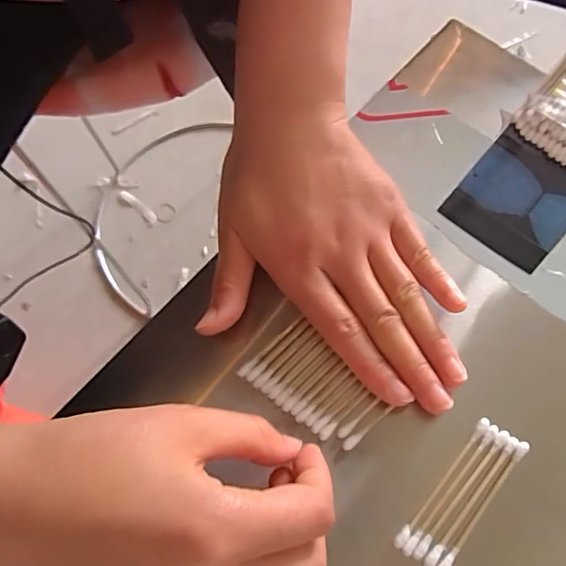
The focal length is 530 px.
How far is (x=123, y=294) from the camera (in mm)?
794

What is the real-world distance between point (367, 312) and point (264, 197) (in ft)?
0.24

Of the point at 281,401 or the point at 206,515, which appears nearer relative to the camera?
the point at 206,515

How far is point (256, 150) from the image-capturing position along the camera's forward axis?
0.874 feet

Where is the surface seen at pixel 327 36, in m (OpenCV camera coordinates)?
(0.022, -0.114, 0.263)

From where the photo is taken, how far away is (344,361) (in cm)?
25.0

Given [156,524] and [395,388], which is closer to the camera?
[156,524]

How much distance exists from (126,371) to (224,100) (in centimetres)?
71.5

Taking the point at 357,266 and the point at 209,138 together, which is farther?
the point at 209,138

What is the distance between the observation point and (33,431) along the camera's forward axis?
180mm

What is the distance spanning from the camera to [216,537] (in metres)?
0.16

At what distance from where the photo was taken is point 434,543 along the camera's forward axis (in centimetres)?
21.9

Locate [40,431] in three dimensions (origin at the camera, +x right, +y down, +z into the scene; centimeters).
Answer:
(-8.1, 5.0, 18.0)

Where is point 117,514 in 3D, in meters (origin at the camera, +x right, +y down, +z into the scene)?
(-0.051, 0.072, 0.161)

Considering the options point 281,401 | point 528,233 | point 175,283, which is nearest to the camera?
point 281,401

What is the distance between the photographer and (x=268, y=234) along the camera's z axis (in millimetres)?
261

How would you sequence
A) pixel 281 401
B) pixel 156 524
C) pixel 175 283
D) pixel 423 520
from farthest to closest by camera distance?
pixel 175 283 > pixel 281 401 > pixel 423 520 > pixel 156 524

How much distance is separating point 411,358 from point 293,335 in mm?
59

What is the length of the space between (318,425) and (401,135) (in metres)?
0.17

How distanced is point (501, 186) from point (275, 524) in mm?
218

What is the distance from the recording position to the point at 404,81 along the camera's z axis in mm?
329

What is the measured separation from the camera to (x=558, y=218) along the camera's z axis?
28.0 cm

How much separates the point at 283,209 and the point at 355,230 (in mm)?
36
